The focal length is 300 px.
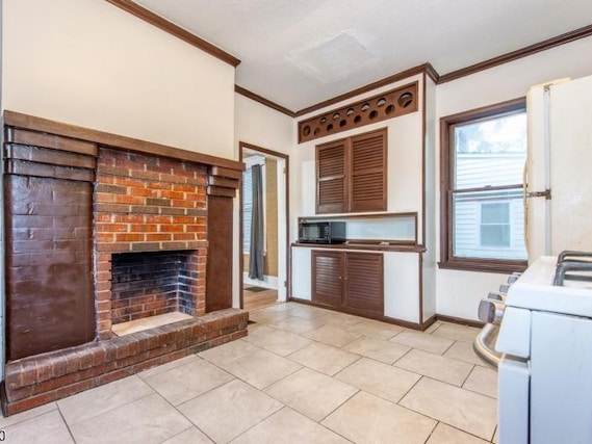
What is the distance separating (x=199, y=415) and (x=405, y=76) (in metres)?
3.55

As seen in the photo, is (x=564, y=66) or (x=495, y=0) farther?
(x=564, y=66)

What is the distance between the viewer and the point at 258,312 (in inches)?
146

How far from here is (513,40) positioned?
9.15 feet

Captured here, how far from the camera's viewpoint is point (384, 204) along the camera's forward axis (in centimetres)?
352

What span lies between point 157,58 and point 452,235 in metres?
3.37

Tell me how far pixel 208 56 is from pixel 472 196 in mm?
3041

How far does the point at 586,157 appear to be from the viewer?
67.3 inches

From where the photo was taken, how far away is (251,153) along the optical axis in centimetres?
416

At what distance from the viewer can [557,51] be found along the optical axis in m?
2.82

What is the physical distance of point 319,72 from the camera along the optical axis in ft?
10.7

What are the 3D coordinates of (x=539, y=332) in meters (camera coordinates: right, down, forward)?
(0.49, 0.22, 0.64)

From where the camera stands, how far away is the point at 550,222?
5.87 feet

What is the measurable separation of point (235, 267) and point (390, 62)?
106 inches

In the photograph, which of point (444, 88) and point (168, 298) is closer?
point (168, 298)

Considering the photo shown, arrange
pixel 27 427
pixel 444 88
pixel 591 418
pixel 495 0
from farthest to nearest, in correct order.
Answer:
1. pixel 444 88
2. pixel 495 0
3. pixel 27 427
4. pixel 591 418

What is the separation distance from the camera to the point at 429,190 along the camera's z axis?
3.31 m

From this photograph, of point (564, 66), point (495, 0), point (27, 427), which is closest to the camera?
point (27, 427)

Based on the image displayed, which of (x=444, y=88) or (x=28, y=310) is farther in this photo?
(x=444, y=88)

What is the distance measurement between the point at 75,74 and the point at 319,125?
111 inches

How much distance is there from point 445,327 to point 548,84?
236 centimetres

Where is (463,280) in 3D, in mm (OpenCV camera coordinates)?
(1768, 618, 3299)

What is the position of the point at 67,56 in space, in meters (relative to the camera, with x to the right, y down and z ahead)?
(-1.54, -1.11, 1.97)
